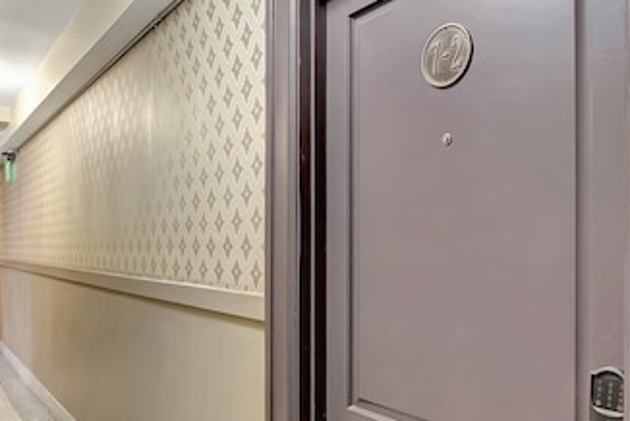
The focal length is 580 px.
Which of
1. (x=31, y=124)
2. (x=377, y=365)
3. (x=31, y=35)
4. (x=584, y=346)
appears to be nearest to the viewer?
(x=584, y=346)

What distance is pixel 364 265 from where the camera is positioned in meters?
1.45

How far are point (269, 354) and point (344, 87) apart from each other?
0.76m

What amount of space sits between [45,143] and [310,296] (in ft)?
13.3

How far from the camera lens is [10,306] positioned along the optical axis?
19.9 feet

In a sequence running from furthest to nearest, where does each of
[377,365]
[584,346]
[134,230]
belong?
[134,230] → [377,365] → [584,346]

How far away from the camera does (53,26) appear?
138 inches

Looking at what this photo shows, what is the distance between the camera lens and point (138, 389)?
8.80 ft

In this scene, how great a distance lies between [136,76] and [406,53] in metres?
1.87

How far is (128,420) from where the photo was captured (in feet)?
9.14

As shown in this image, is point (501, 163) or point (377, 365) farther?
point (377, 365)

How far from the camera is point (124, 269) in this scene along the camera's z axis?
2.95 metres

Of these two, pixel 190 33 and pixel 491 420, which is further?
pixel 190 33

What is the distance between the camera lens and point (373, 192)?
143 centimetres

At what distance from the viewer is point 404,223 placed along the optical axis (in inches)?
52.8

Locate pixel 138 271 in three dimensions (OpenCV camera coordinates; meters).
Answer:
(-0.86, 0.30, 2.76)

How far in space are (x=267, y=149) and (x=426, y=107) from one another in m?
0.52

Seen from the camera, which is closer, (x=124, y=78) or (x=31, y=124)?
(x=124, y=78)

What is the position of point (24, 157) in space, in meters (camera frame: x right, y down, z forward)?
(-2.89, -0.51, 5.67)

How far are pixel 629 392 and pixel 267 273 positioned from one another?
3.22 feet

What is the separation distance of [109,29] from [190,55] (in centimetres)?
71

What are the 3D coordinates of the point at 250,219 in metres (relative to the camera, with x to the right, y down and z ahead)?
(-0.21, 0.03, 1.82)

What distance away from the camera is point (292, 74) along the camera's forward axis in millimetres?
1594
